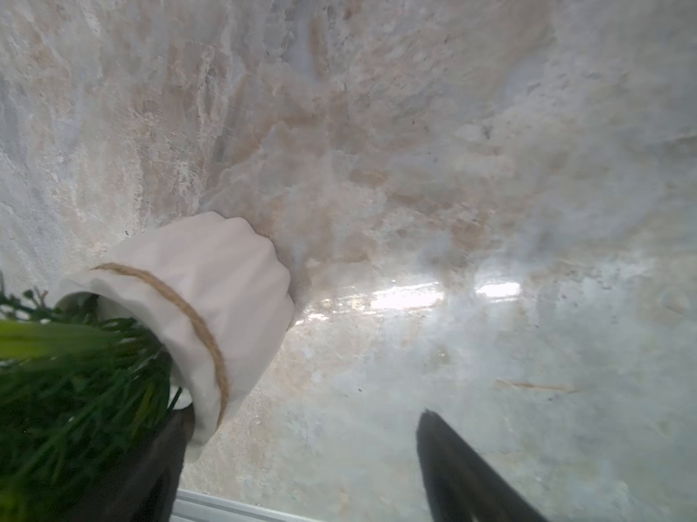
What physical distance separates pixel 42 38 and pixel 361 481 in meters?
0.366

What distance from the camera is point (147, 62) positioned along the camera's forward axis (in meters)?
0.154

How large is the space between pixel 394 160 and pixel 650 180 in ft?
0.329

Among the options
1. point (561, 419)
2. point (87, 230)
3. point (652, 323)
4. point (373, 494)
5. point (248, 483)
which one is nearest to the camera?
point (652, 323)

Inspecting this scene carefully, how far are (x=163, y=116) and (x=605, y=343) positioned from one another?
10.38 inches

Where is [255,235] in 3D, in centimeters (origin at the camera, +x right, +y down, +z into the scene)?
(-5.7, -1.4, 17.2)

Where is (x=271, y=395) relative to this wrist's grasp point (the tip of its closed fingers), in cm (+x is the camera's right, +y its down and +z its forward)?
(-5.0, 5.0, 13.4)

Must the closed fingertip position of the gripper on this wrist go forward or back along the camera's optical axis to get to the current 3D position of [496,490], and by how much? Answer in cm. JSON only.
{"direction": "back", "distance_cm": 2.6}

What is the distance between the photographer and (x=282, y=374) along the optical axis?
0.218m

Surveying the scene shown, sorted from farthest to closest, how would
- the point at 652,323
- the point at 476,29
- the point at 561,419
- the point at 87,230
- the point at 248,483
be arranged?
the point at 248,483 > the point at 87,230 > the point at 561,419 > the point at 652,323 > the point at 476,29

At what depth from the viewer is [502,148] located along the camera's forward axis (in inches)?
5.59

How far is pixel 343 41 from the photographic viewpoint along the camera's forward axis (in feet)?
0.449

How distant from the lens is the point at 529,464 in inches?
7.78

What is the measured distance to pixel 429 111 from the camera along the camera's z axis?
0.464 ft

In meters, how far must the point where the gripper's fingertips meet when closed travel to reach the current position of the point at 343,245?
0.099

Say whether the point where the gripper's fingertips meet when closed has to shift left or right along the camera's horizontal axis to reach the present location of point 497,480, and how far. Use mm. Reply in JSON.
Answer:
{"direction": "right", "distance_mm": 46}

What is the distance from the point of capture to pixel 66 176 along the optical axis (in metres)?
0.191

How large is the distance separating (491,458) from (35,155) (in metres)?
0.380

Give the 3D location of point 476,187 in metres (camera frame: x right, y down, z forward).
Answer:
(0.059, -0.032, 0.150)

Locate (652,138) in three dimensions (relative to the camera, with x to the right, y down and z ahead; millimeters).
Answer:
(115, -44, 133)

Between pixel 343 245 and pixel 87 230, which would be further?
pixel 87 230

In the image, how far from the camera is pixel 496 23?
12.7 cm

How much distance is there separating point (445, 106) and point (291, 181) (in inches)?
3.27

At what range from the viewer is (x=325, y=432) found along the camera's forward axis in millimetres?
228

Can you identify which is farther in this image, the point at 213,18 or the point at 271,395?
the point at 271,395

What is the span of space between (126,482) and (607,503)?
9.98 inches

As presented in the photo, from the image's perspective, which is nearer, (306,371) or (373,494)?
(306,371)
